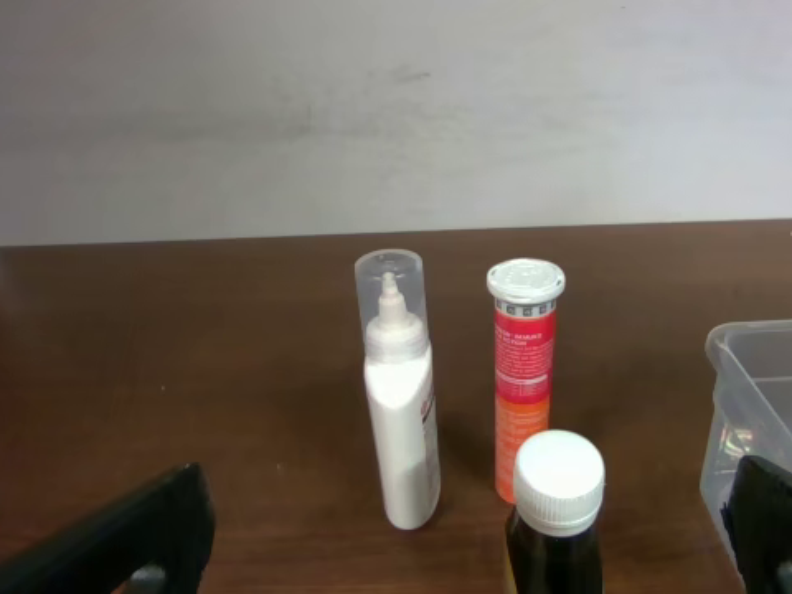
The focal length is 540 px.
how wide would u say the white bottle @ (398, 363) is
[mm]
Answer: Roughly 29 mm.
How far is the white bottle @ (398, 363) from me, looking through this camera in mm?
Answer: 244 mm.
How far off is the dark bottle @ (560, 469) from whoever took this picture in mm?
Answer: Depth: 175 mm.
